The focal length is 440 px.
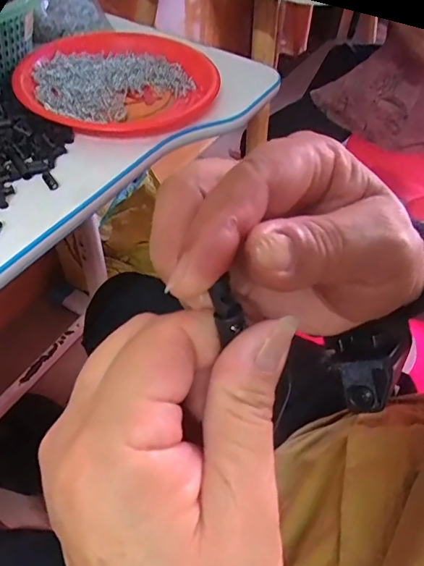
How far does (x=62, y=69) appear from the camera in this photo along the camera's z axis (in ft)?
1.78

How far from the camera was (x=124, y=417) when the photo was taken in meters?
0.11

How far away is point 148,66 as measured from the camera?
0.56m

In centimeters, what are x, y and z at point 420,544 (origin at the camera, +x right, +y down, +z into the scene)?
(9.4, 11.8, 19.9)

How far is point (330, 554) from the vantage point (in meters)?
0.24

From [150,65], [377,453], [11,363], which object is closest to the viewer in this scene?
[377,453]

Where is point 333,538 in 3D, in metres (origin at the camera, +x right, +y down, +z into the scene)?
(0.068, 0.143, 0.247)

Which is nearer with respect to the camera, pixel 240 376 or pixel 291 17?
pixel 240 376

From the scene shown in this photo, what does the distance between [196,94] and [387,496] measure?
470mm

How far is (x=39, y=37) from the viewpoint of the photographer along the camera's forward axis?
603 mm

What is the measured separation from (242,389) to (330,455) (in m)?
0.23

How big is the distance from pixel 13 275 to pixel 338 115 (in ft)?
2.48

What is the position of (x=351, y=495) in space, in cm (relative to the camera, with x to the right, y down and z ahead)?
(8.2, 12.5, 26.0)

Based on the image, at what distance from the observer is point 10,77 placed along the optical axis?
0.52 metres

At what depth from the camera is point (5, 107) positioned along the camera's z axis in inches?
18.60

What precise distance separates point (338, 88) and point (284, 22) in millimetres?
679

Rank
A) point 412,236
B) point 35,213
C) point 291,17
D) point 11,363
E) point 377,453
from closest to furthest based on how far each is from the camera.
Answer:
point 412,236, point 377,453, point 35,213, point 11,363, point 291,17

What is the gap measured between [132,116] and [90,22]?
0.24 m

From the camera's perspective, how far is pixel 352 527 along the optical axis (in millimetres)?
243

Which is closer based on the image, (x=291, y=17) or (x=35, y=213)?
(x=35, y=213)

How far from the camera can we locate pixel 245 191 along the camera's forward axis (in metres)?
0.13

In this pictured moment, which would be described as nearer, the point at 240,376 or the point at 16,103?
the point at 240,376

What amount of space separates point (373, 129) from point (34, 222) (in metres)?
0.72
